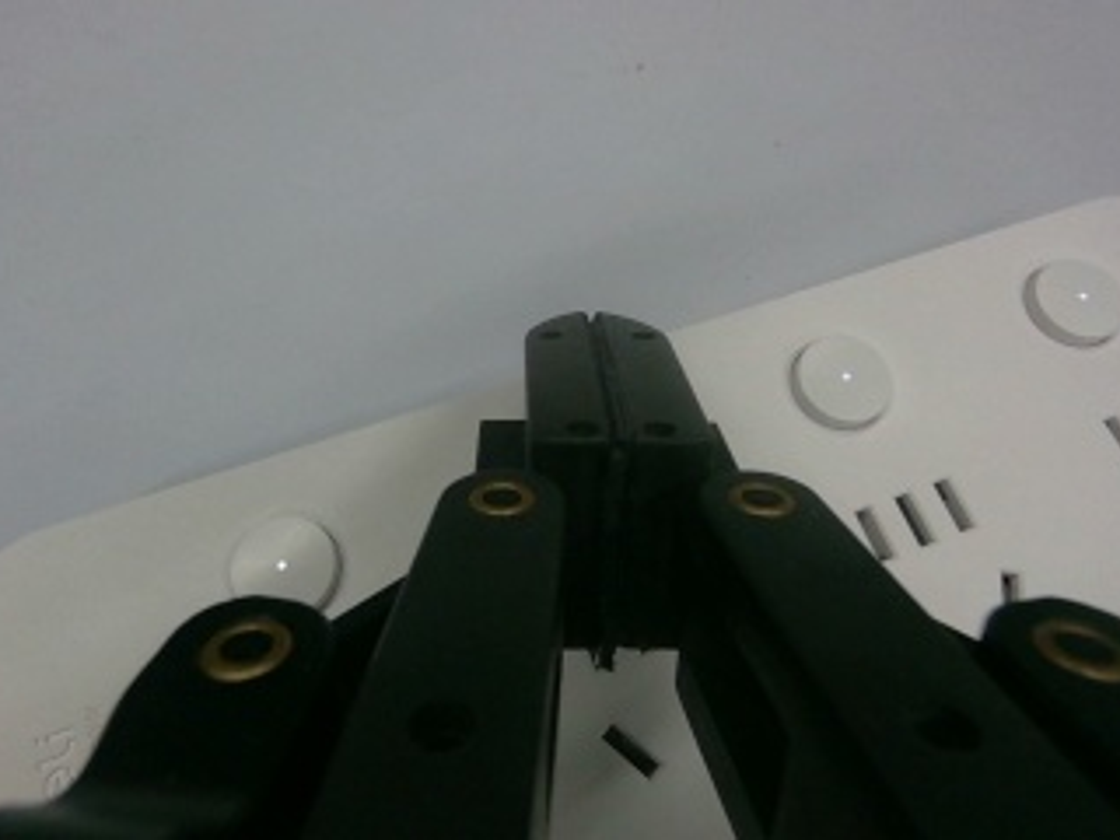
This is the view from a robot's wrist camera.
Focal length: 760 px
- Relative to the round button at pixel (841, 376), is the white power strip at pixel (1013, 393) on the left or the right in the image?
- Right.
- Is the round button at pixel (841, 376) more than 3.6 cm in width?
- No.
